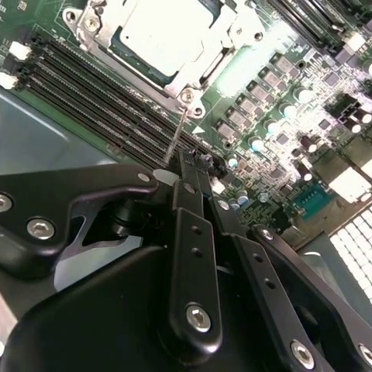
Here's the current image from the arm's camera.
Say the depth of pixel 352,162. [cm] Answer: 20.3
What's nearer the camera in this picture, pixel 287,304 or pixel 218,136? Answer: pixel 287,304
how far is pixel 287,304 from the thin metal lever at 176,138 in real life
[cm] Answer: 14.6
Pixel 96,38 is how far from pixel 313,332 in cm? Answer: 17.4
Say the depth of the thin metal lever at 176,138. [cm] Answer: 20.9
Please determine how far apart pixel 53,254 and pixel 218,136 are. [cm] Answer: 16.1
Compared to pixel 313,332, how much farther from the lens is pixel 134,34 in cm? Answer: 7.7
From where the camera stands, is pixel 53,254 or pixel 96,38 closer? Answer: pixel 53,254
